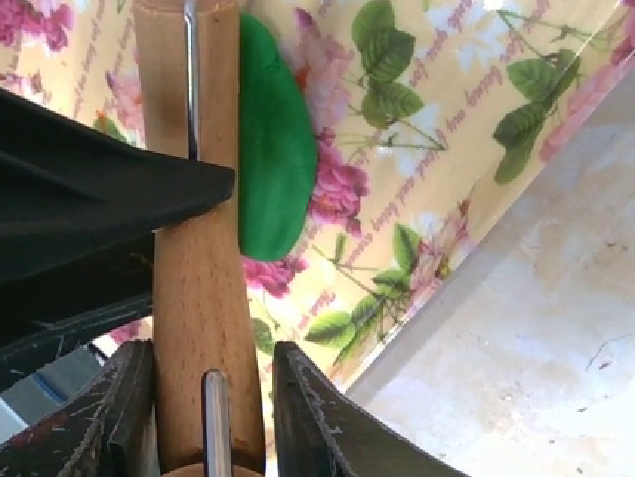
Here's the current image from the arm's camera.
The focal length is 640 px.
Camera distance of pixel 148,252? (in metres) 0.178 m from the camera.
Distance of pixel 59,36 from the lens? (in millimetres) Roughly 256 mm.
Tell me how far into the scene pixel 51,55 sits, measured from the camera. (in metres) I'd estimate 0.264 m.
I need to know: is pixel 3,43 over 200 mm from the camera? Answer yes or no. Yes
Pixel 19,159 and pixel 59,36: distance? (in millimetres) ~125 mm
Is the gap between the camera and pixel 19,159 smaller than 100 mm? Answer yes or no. No
